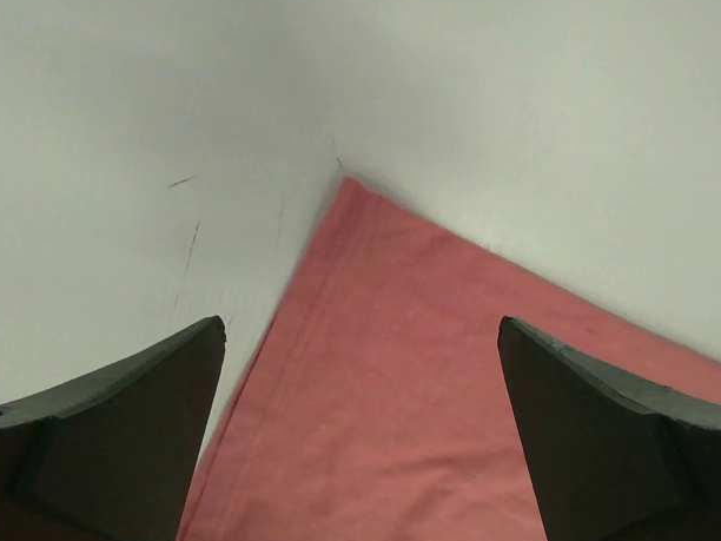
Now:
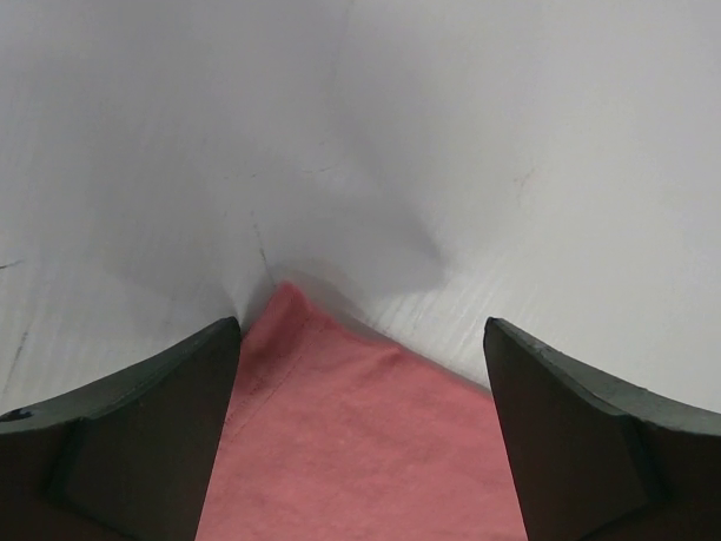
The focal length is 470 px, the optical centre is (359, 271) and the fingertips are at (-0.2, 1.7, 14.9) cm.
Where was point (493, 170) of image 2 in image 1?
[494, 83]
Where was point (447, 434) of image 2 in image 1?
[497, 308]
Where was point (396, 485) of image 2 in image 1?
[460, 354]
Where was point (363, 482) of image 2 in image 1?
[432, 350]
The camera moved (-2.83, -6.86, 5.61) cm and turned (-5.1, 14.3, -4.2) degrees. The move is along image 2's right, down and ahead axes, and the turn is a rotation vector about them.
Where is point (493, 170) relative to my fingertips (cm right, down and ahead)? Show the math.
Same point in image 1: (494, 83)
Lens distortion: small
Corrected for the turn = (494, 83) rotated by (5.1, -14.3, 4.2) degrees = (391, 48)
Shift in y = 48 − 170 = -122 px
Pixels from centre = 48 − 271 = -223 px
Depth = (focal length × move down − pixels from centre × move ahead) / shift = (470 × (-6.86) − (-223) × 5.61) / (-122) = (-3224.2 − (-1251.03)) / (-122) = -1973.17 / (-122) = 16.2 cm
Right of the camera = (x − centre x) × depth / focal length = (493 − 359) × 16.2 / 470 = 4.6 cm
Down from the camera = (y − centre y) × depth / focal length = (170 − 271) × 16.2 / 470 = -3.5 cm
From the fingertips = (right, down, depth) − fingertips = (4.6, -3.5, 16.2) − (-0.2, 1.7, 14.9) = (4.8, -5.2, 1.3) cm
Is that point where the fingertips would close? no
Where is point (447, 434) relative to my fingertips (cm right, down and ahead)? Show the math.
Same point in image 1: (497, 308)
Lens distortion: small
Corrected for the turn = (497, 308) rotated by (5.1, -14.3, 4.2) degrees = (374, 271)
Shift in y = 271 − 434 = -163 px
Pixels from centre = 271 − 271 = 0 px
Depth = (focal length × move down − pixels from centre × move ahead) / shift = (470 × (-6.86) − 0 × 5.61) / (-163) = (-3224.2 − 0) / (-163) = -3224.2 / (-163) = 19.8 cm
Right of the camera = (x − centre x) × depth / focal length = (447 − 359) × 19.8 / 470 = 3.7 cm
Down from the camera = (y − centre y) × depth / focal length = (434 − 271) × 19.8 / 470 = 6.9 cm
From the fingertips = (right, down, depth) − fingertips = (3.7, 6.9, 19.8) − (-0.2, 1.7, 14.9) = (3.9, 5.2, 4.9) cm
Is that point where the fingertips would close? no
